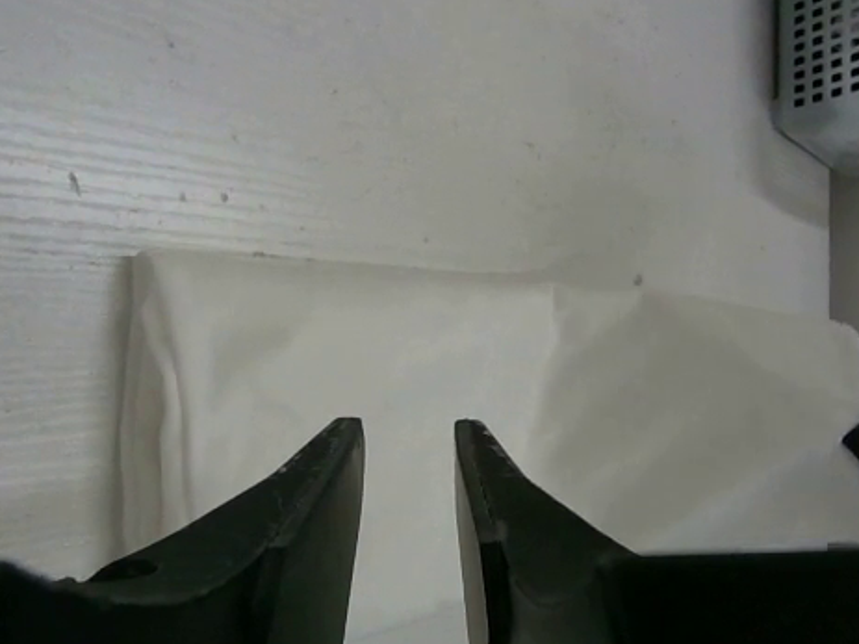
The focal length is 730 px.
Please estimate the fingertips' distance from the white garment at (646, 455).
approx. 199 mm
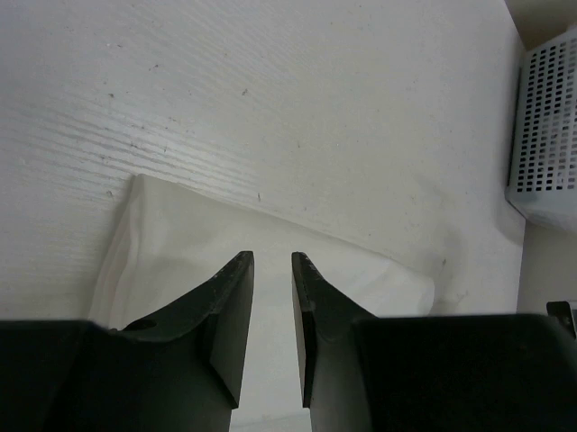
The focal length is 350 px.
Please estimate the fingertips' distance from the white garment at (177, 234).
approx. 64 mm
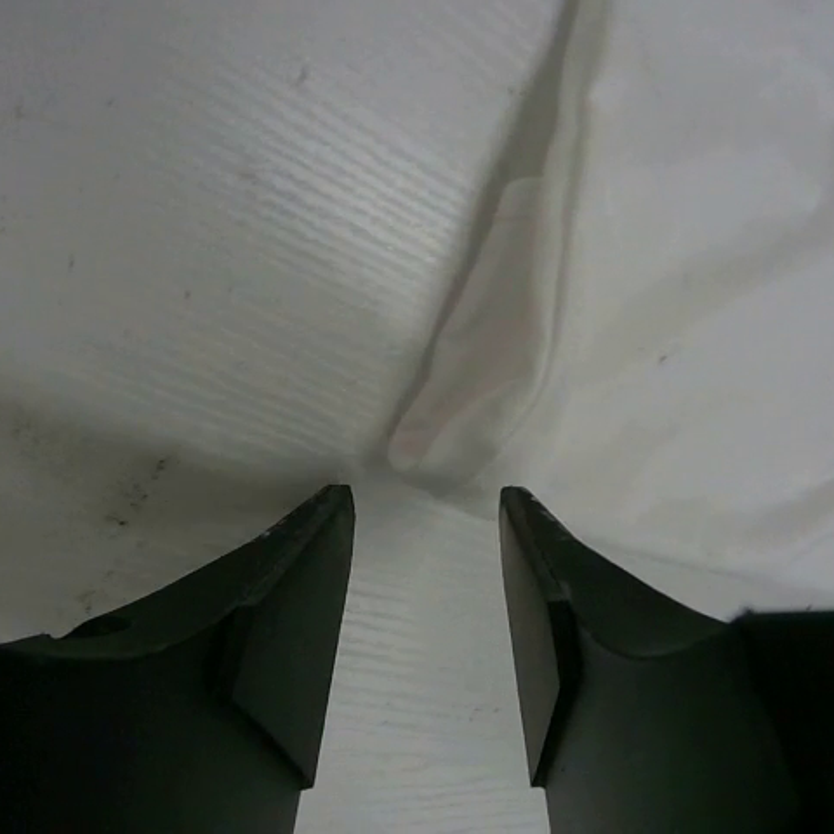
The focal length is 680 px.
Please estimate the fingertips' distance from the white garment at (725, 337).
approx. 115 mm
